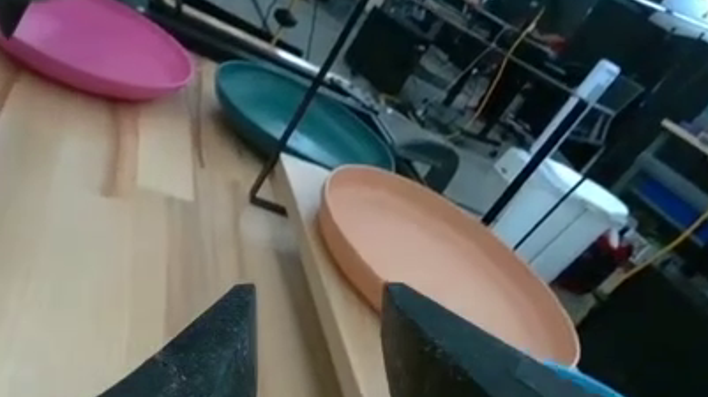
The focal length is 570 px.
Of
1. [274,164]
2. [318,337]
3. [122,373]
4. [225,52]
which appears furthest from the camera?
[225,52]

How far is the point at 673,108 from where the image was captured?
4043 mm

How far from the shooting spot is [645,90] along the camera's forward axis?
13.416 ft

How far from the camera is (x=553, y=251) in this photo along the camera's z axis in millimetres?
2724

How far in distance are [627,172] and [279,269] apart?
13.429 feet

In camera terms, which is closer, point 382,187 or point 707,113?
point 382,187

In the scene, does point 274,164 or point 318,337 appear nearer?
point 318,337

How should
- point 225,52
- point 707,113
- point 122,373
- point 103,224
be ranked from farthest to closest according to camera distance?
1. point 707,113
2. point 225,52
3. point 103,224
4. point 122,373

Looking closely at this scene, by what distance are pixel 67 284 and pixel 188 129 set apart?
225 mm

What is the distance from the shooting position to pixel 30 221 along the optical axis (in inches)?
10.83

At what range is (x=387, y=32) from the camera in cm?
391.5

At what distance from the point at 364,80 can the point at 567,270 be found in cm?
182.0

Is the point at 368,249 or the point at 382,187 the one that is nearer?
the point at 368,249

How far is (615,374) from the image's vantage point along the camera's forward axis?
7.117 feet

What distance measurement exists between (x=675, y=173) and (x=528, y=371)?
4.205m

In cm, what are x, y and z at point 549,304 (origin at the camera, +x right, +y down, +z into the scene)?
(12.7, 7.0, 39.8)

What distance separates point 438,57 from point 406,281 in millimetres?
3953

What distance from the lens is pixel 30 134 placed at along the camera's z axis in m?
0.334

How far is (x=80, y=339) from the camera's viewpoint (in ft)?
0.776

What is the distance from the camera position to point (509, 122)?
13.920 feet

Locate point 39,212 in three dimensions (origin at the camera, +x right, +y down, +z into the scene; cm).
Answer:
(-16.7, 0.7, 28.3)

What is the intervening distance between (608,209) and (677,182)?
1.411 meters

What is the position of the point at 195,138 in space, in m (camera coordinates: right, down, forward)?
(-0.131, -0.049, 0.455)
